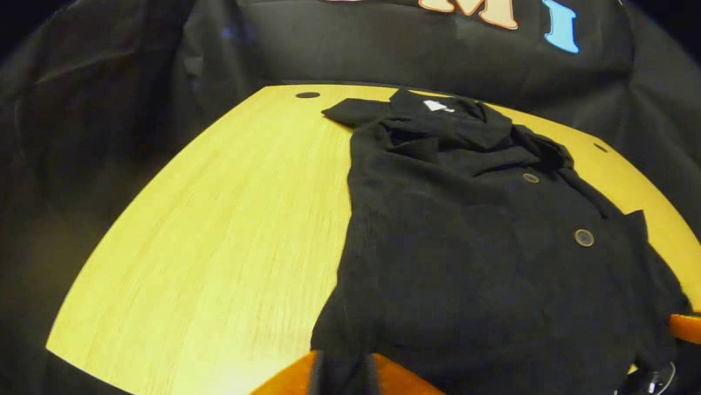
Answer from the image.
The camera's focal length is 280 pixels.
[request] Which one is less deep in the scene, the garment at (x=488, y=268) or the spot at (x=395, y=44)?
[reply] The garment at (x=488, y=268) is the nearer one.
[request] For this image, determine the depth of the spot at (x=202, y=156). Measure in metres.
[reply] 0.318 m or so.
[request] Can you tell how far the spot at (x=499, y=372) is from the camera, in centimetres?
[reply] Depth: 10.8 cm.
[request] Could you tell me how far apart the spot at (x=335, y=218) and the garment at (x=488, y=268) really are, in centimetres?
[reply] Around 12.7 cm.
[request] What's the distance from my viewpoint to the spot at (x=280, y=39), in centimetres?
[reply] Depth: 75.3 cm.
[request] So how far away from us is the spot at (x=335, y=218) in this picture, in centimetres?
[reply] Close to 22.4 cm.
